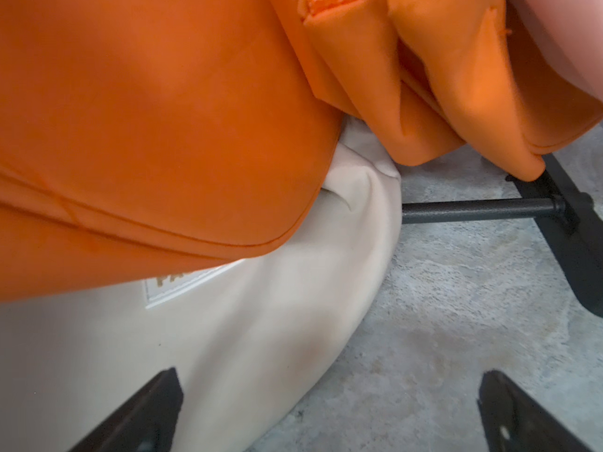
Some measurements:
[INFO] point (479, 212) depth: 0.216m
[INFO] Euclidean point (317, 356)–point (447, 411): 0.072m
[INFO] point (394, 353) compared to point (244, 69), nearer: point (244, 69)
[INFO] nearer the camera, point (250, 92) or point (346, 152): point (250, 92)
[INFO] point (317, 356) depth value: 0.177m
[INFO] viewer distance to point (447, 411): 0.157m
